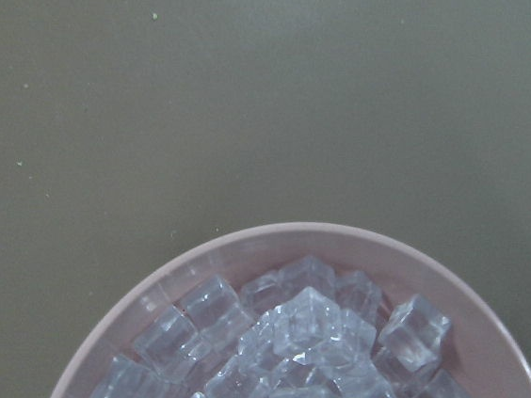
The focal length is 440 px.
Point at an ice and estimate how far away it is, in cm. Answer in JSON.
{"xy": [415, 329], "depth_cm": 19.8}
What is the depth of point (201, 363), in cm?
19.8
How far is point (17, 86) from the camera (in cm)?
26.8
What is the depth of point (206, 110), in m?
0.28
